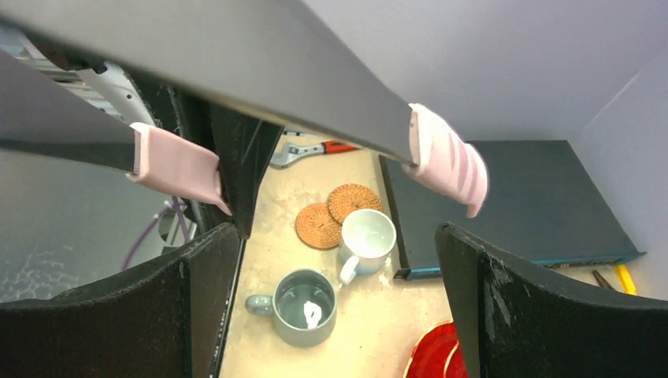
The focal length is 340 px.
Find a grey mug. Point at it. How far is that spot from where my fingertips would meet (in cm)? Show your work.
Where the fingertips would meet: at (336, 229), depth ~ 15.0 cm
Grey mug: at (300, 307), depth ~ 53.1 cm
Forward = object depth - fingertip depth = 53.1 - 15.0 = 38.1 cm
Right of the fingertips ~ -6.0 cm
Down from the fingertips ~ 16.0 cm
Total distance = sqrt(forward**2 + right**2 + down**2) = sqrt(38.1**2 + (-6.0)**2 + 16.0**2) = 41.8 cm
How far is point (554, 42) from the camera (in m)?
0.614
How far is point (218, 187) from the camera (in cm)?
14.3
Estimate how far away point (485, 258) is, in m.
0.102
